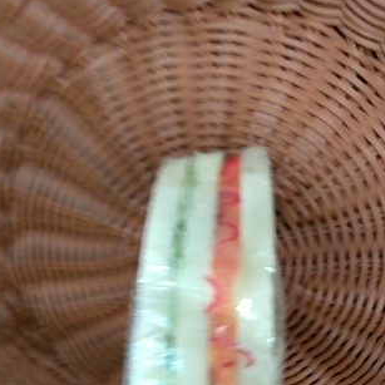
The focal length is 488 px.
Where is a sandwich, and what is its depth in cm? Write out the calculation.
Location: (203, 384)
Edge pixels: (126, 349), (282, 355)
Apparent size = sqrt((282 - 126)^2 + (355 - 349)^2) = 156 px
Actual size: about 5.2 cm
Distance = focal length * actual size / apparent size = 488 * 5.2 / 156 = 16.3 cm
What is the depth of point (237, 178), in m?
0.189
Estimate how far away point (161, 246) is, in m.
0.173
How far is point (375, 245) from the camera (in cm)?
22.3
